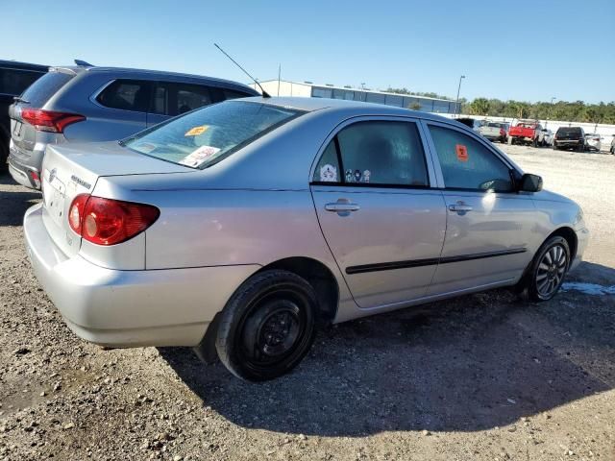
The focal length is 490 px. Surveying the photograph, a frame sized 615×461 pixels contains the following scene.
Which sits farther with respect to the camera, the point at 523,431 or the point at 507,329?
the point at 507,329

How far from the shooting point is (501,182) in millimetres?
4031

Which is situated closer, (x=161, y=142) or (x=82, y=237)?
(x=82, y=237)

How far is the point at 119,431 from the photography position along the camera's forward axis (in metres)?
2.38

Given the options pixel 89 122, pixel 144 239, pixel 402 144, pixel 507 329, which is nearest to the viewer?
pixel 144 239

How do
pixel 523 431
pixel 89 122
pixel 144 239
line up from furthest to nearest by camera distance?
1. pixel 89 122
2. pixel 523 431
3. pixel 144 239

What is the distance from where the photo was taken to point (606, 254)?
6555mm

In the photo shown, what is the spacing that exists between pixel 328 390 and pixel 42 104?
457cm

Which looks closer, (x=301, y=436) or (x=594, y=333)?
(x=301, y=436)

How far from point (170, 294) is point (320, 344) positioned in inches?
55.5

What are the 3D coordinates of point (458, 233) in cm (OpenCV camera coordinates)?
(110, 2, 358)

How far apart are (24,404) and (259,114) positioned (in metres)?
2.07

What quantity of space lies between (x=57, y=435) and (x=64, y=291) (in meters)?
0.68

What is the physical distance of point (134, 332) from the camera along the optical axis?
2357mm

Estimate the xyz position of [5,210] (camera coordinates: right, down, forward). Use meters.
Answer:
(-3.78, -0.25, 6.14)

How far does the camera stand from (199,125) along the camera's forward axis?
322 cm

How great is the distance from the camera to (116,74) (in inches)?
230

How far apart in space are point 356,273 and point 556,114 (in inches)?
2844

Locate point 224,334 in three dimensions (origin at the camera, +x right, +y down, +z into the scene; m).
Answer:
(-0.44, 0.55, 2.61)

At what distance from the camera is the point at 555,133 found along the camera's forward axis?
3231 centimetres

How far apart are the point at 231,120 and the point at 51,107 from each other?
10.7 feet

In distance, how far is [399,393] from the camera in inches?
116

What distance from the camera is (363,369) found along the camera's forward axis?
10.4ft
